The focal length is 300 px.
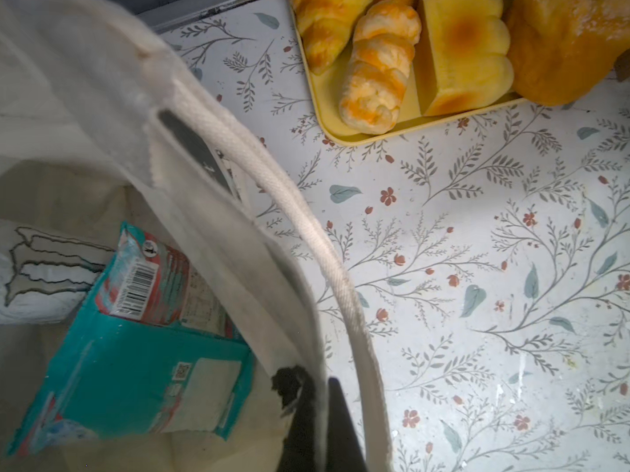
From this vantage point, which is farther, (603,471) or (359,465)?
(603,471)

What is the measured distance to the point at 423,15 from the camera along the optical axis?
26.3 centimetres

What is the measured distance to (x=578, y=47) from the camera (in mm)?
230

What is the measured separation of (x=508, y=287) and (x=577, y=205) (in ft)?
0.349

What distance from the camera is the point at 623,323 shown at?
289 mm

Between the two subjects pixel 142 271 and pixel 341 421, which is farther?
pixel 142 271

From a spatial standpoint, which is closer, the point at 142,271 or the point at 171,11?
the point at 142,271

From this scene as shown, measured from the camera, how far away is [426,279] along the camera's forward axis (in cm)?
29.7

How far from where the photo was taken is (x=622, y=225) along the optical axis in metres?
0.295

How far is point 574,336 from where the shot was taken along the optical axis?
29.0 cm

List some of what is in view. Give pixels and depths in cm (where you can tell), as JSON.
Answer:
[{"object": "teal packet", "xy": [142, 363]}, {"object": "drink can", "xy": [13, 272], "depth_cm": 16.4}]

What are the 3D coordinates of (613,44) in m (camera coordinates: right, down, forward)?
(0.230, -0.138, 0.221)

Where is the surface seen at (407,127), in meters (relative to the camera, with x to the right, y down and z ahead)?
(0.093, -0.102, 0.294)

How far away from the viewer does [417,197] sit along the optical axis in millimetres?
302

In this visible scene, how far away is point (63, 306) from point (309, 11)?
0.963 feet

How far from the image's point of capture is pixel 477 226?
29.9cm

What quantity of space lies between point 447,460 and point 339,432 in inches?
11.43

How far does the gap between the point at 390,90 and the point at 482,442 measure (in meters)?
0.319
